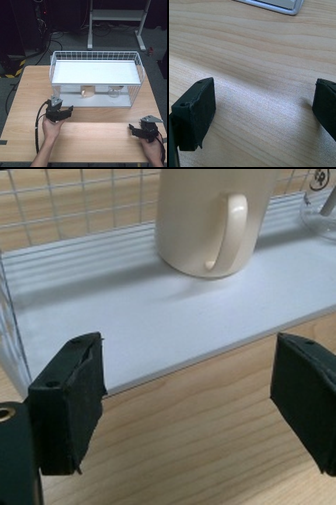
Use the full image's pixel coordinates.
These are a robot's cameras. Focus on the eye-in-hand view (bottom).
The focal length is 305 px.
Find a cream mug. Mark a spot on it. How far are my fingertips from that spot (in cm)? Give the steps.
Where the fingertips would meet: pixel (184, 357), depth ≈ 11.4 cm
Cream mug: pixel (207, 217), depth ≈ 19.9 cm
Forward = object depth - fingertip depth = 19.9 - 11.4 = 8.5 cm
Right of the fingertips ≈ 2.3 cm
Down from the fingertips ≈ -8.6 cm
Straight-line distance = √(forward² + right² + down²) = √(8.5² + 2.3² + (-8.6)²) = 12.3 cm
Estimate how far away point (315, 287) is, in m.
0.253
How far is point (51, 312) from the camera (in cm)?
21.8
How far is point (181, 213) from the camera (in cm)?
20.7
